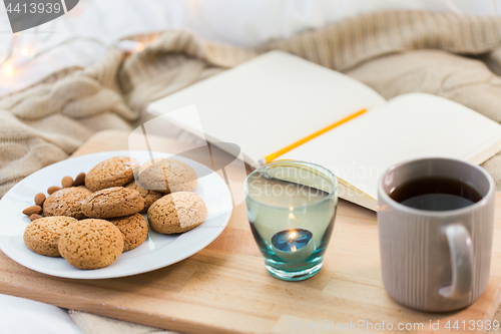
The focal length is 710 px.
Is it the case that the brown ceramic mug seen at 436,240 is closer to the camera than the yellow pencil seen at 308,138?

Yes

what is distance of the tea light candle seen at 293,244 to the camera
(Unit: cm) Round it.

58 cm

Is the distance from the camera to the point at 451,53 greater than the distance to the round cookie seen at 90,244?

Yes

